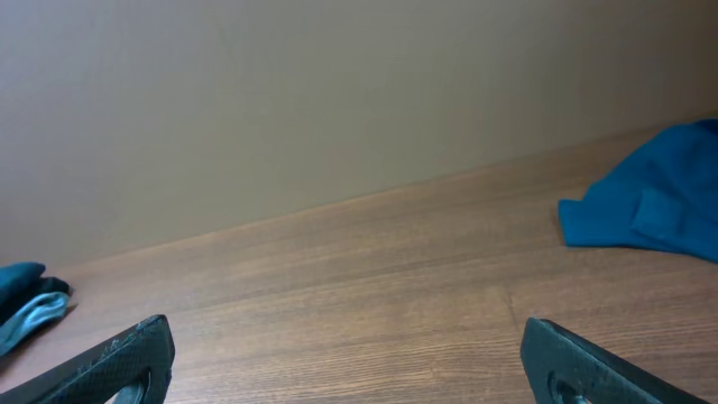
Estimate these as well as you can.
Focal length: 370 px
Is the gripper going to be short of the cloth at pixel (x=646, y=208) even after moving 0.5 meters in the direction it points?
No.
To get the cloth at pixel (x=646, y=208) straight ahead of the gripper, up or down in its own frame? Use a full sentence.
In the gripper's frame, the vertical direction toward the cloth at pixel (x=646, y=208) is down.
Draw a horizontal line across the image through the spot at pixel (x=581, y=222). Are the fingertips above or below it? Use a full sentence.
In the image, the fingertips are below the spot at pixel (x=581, y=222).
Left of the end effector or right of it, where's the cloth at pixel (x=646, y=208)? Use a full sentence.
To line up with the cloth at pixel (x=646, y=208), the gripper must shift right.
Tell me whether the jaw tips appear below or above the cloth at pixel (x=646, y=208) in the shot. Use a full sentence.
In the shot, the jaw tips are below the cloth at pixel (x=646, y=208).
